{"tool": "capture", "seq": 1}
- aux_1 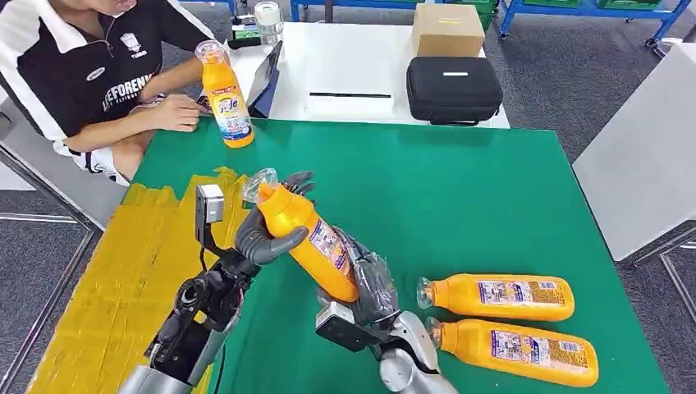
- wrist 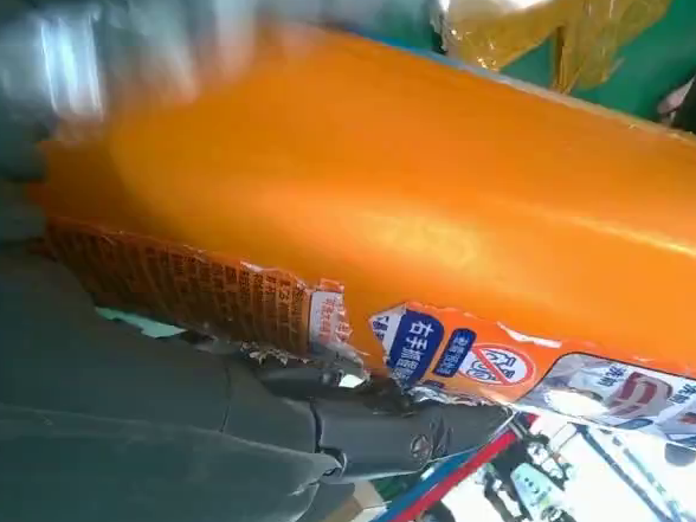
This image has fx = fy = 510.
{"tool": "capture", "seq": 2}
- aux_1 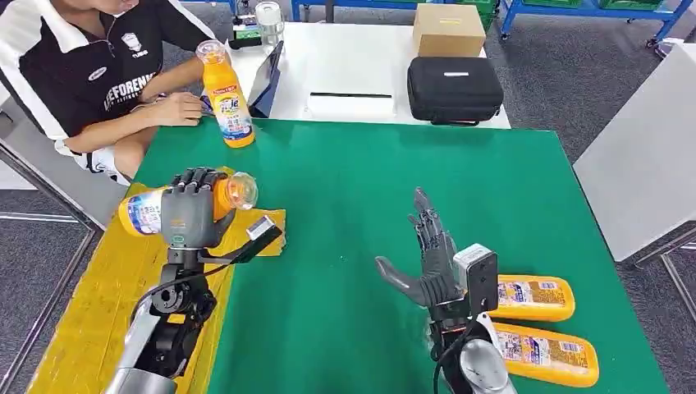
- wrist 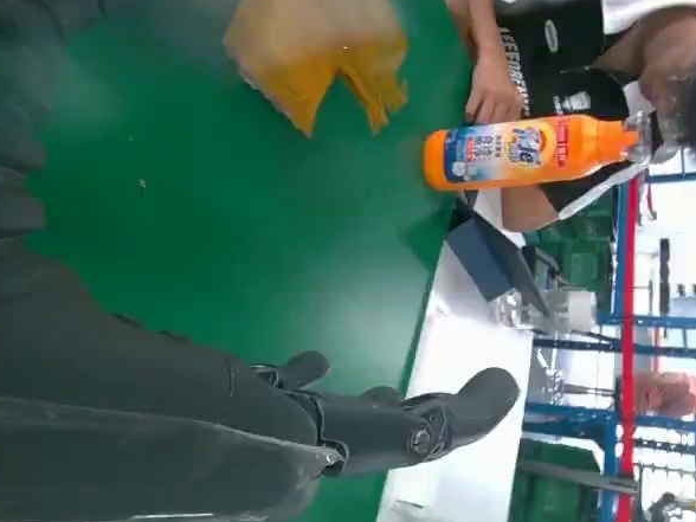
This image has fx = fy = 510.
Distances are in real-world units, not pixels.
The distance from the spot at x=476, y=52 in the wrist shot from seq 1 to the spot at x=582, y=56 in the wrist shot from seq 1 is 6.4 in.
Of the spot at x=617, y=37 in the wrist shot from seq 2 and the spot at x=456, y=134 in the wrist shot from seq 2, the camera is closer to the spot at x=456, y=134 in the wrist shot from seq 2.
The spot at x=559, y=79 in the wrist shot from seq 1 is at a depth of 17.6 in.
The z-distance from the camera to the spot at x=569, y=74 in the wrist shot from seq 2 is 37.7 in.
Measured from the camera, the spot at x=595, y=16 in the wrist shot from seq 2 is 35.5 in away.
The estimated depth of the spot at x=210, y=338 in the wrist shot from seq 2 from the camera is 16.3 in.
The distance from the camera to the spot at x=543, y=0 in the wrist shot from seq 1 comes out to 13.9 in.
